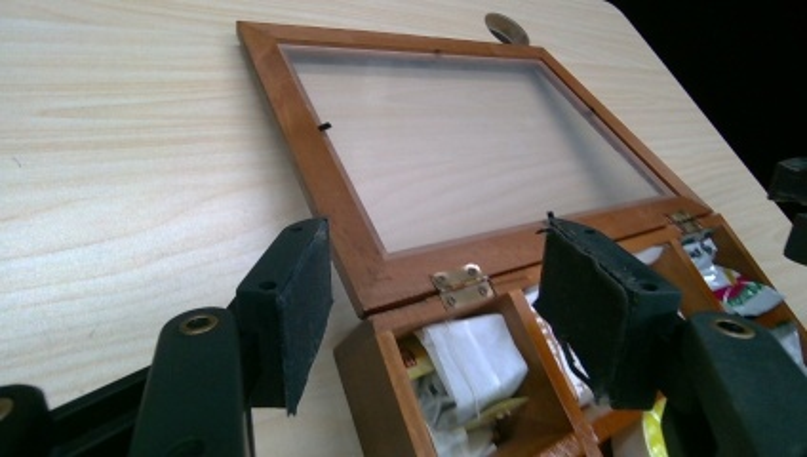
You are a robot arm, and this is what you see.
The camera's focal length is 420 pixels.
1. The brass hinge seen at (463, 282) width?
1.5 cm
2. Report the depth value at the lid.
28.1 cm
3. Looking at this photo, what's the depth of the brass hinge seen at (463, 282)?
16.5 cm
